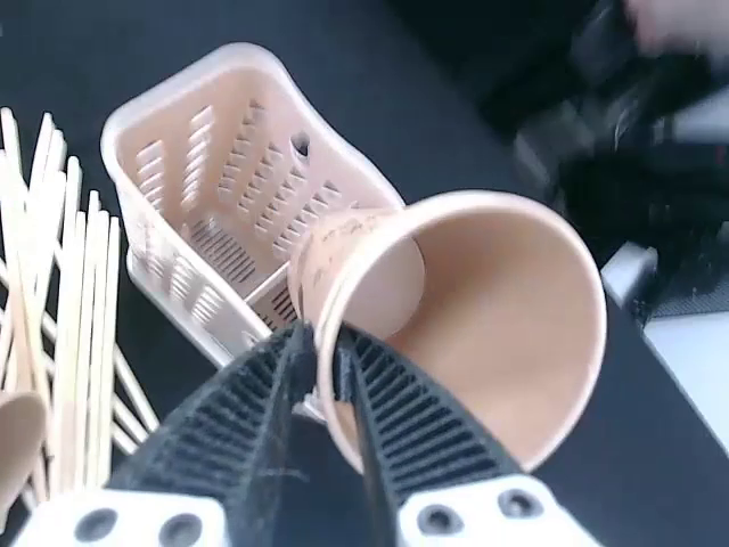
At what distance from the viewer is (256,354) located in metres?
0.114

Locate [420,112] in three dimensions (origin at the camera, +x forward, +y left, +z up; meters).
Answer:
(0.410, -0.050, 0.121)

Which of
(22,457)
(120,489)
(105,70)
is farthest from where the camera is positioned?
(105,70)

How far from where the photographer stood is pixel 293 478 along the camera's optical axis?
319mm

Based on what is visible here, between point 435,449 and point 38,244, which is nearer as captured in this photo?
point 435,449

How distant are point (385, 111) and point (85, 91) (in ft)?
0.672

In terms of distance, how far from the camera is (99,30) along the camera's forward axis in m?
0.332

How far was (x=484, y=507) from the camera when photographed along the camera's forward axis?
76mm

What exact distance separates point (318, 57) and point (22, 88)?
7.66 inches

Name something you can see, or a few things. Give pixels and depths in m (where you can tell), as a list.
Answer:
- tan paper cup (478, 331)
- beige slotted basket (229, 194): 0.324 m

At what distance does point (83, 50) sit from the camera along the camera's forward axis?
12.81 inches

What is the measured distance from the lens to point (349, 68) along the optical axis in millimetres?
395

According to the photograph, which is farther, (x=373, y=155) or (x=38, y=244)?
(x=373, y=155)

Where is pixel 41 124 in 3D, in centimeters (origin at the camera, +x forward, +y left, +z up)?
(30.8, 18.8, 8.3)

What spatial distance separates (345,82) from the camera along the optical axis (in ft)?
1.284

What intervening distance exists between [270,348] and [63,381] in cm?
21.2

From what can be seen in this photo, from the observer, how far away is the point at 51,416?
272mm

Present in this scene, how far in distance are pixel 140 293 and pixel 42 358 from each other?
6.0 cm
